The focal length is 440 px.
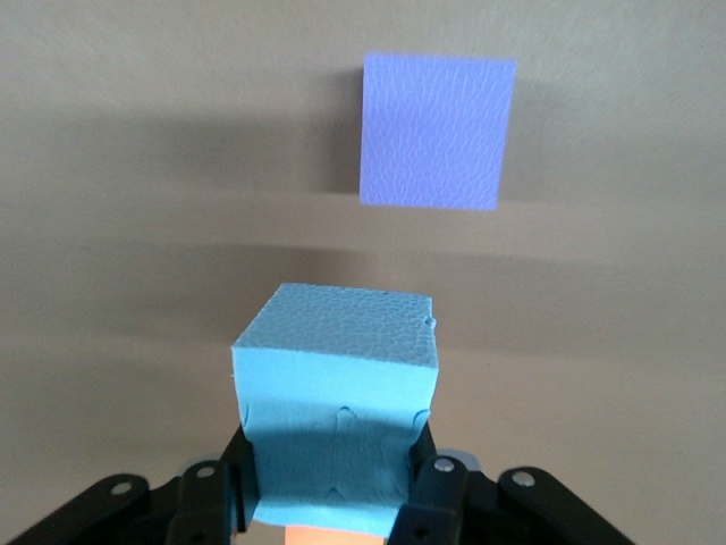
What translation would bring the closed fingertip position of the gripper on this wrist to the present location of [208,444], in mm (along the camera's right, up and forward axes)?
(-99, -59, 141)

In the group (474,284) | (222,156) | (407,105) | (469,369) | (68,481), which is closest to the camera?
(407,105)

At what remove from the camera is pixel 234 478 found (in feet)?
0.42

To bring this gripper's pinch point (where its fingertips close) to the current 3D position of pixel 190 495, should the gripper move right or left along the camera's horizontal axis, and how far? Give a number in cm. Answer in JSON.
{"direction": "left", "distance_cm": 3.2}

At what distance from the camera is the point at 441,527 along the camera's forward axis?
0.284ft

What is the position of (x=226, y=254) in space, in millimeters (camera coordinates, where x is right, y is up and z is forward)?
(-80, 11, 252)

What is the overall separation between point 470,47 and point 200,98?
0.14 m

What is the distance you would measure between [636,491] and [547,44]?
0.30 metres

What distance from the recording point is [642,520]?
31.9 cm

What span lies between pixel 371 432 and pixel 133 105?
0.20 m

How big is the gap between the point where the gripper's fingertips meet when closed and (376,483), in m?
0.03

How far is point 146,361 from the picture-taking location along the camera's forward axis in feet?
0.92

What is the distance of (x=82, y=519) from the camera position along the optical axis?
9.7 centimetres

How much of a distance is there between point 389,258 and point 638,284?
0.473ft

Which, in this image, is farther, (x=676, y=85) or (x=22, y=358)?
(x=22, y=358)

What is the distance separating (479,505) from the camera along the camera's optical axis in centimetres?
10.2

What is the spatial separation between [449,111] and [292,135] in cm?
9.4

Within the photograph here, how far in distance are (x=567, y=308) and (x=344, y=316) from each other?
169 millimetres

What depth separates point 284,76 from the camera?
21.6cm

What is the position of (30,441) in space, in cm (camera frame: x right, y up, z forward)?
(-23.8, -11.8, 30.8)

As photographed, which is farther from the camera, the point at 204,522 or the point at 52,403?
the point at 52,403

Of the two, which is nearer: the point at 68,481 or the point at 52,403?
the point at 52,403

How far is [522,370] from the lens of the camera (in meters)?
0.28

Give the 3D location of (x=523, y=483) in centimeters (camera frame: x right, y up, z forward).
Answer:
(3.9, -5.2, 10.8)

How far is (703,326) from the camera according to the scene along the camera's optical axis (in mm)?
260

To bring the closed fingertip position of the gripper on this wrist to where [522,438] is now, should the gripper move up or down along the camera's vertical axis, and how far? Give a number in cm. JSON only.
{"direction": "down", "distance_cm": 5.1}

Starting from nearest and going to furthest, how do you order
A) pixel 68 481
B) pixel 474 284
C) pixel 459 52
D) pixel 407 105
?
pixel 407 105 < pixel 459 52 < pixel 474 284 < pixel 68 481
